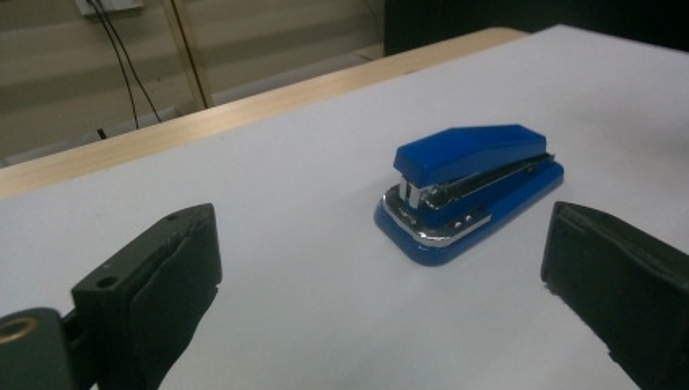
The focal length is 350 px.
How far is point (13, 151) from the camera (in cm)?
106.4
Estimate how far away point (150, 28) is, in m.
1.149
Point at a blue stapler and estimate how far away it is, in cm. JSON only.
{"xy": [480, 171], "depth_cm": 21.1}
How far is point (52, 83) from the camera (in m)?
1.038
